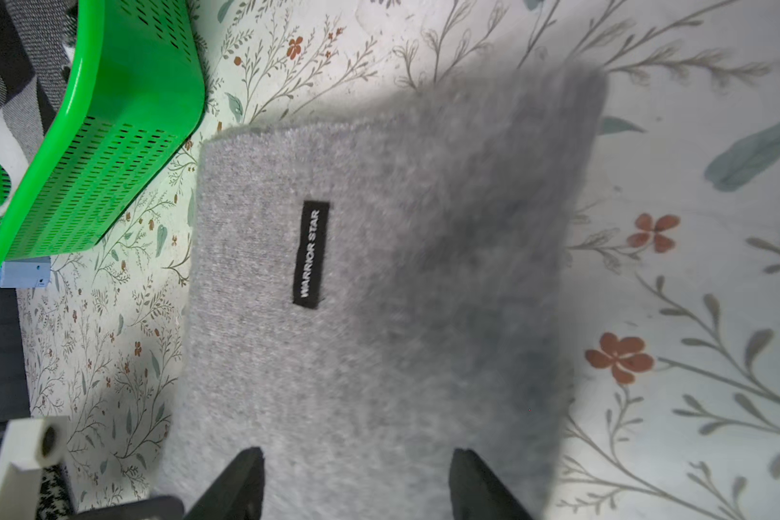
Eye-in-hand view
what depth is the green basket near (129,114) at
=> 23.6 centimeters
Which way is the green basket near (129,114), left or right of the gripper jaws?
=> left
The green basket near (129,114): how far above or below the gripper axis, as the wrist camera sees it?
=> 8.5 centimeters up
